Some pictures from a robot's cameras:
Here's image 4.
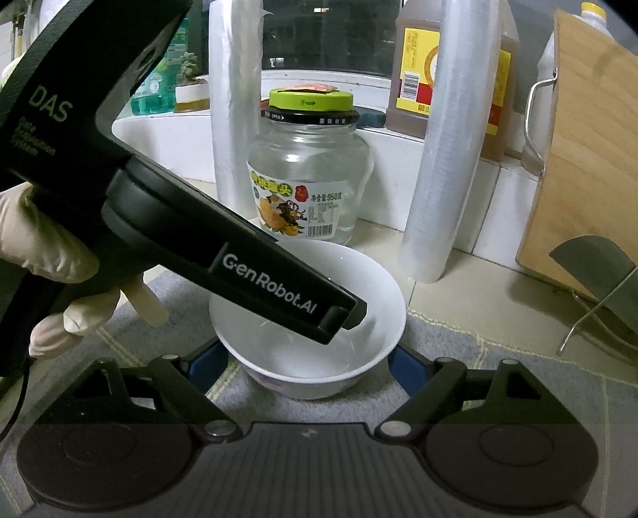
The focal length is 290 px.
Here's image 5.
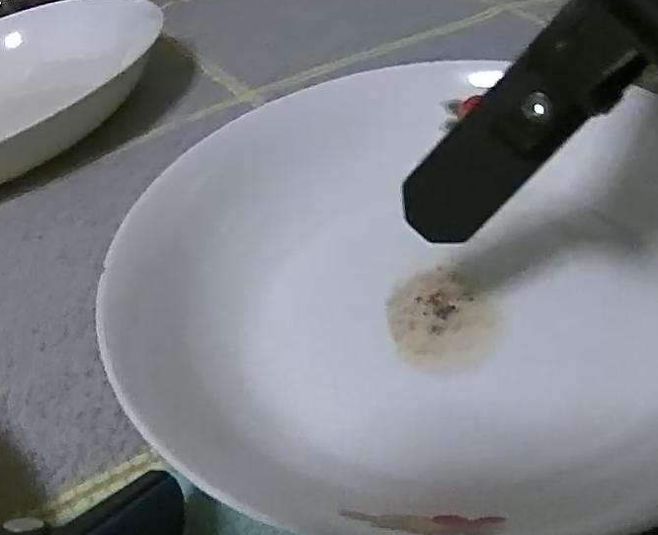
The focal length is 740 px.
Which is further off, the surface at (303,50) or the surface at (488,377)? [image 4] the surface at (303,50)
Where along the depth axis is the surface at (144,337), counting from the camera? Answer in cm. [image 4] around 19.0 cm
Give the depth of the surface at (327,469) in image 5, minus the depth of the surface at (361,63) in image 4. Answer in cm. -19.2 cm
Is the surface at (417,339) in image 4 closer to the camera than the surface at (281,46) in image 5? yes
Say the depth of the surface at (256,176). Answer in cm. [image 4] around 23.9 cm
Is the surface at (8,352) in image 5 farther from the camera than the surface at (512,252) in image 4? no
